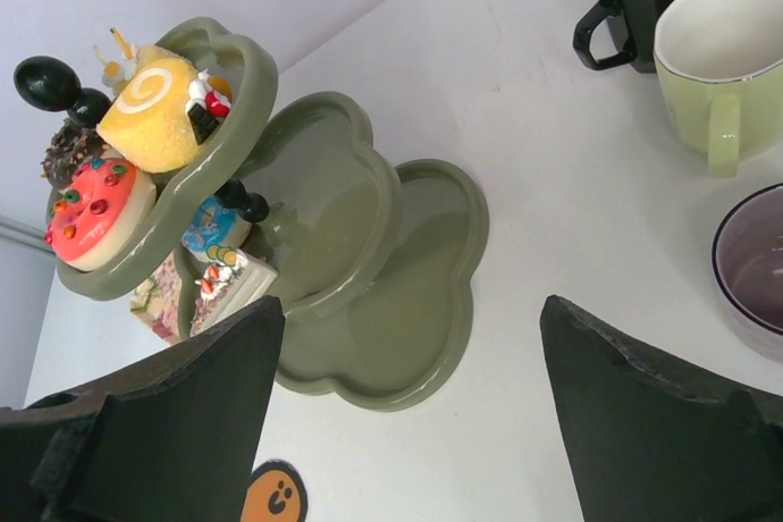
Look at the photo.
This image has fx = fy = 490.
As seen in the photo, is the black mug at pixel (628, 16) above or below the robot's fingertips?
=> Above
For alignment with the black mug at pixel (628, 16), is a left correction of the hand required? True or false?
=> False
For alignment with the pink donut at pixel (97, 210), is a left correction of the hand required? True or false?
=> True
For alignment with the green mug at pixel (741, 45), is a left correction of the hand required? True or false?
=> False
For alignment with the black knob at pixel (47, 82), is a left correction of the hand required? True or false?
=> True
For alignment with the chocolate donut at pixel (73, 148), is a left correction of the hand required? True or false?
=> True
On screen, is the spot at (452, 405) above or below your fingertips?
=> Below
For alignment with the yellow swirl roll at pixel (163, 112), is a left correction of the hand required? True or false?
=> True
